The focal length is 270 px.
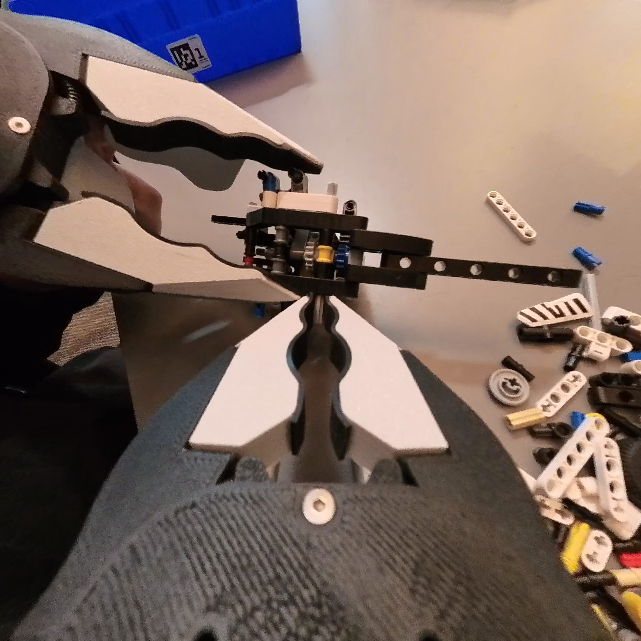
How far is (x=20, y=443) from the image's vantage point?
0.180 meters

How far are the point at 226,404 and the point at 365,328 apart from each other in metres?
0.057

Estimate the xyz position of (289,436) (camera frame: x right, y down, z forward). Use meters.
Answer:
(-0.008, 0.031, 0.071)

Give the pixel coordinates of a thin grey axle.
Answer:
(319, 312)

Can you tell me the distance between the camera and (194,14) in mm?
286

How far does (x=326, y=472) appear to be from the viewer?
0.468 feet

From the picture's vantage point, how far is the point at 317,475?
0.468 feet

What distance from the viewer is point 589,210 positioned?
178 millimetres

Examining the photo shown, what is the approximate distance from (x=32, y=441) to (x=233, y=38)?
1.441 ft

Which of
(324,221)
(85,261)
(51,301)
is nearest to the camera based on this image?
(85,261)

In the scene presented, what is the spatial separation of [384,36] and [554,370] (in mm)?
412

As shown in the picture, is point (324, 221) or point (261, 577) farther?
point (324, 221)

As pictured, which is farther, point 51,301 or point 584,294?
point 51,301

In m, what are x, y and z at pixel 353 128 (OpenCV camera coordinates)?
(0.031, -0.185, 0.260)

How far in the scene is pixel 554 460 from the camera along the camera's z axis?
0.395 ft

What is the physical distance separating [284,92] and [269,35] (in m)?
0.080

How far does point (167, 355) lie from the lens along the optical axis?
0.187 metres

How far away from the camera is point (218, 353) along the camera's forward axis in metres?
0.182
